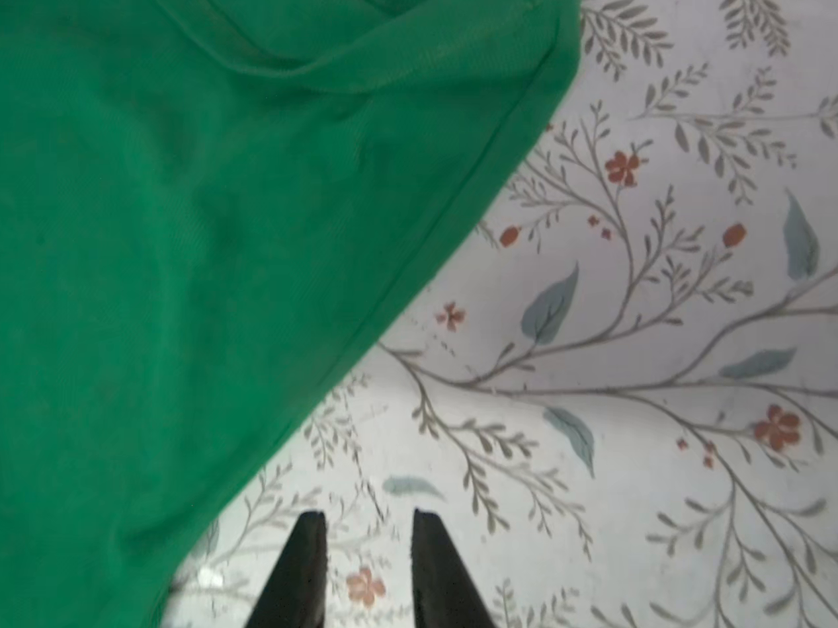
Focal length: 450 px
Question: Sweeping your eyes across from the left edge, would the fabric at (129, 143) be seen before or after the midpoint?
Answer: before

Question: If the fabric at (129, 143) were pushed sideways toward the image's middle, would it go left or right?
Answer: right

